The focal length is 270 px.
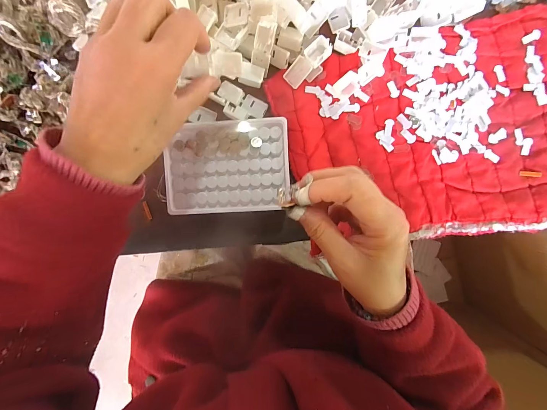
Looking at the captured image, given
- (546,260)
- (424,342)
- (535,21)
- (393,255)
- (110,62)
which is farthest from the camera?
(546,260)

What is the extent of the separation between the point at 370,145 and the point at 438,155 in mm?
72

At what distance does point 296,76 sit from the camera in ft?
0.927

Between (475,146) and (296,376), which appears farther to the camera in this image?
(475,146)

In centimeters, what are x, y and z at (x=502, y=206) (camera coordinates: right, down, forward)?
(24.6, 0.2, 28.6)

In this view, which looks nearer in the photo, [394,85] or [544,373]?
[394,85]

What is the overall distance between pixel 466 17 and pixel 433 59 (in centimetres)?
5.1

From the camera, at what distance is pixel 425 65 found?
28.3 centimetres

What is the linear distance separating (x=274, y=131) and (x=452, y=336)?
249mm

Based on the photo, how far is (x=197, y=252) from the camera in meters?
0.435

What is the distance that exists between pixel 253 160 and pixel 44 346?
0.231 metres

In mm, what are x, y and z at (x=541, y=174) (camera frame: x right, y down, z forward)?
(284, -32, 283)

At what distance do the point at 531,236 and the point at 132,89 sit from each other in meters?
0.904

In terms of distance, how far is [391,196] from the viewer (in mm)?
294

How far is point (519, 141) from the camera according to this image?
28.3 centimetres

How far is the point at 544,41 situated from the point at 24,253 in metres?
0.492

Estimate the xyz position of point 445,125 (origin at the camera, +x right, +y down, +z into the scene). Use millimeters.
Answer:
(184, -85, 286)

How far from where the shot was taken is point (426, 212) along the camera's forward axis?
28.9 cm

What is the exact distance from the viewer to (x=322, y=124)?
29.2cm

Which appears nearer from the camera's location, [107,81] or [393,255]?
[107,81]

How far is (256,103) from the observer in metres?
0.298

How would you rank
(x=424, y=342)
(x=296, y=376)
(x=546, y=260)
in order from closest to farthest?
(x=424, y=342)
(x=296, y=376)
(x=546, y=260)

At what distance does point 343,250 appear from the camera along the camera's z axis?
0.199 metres
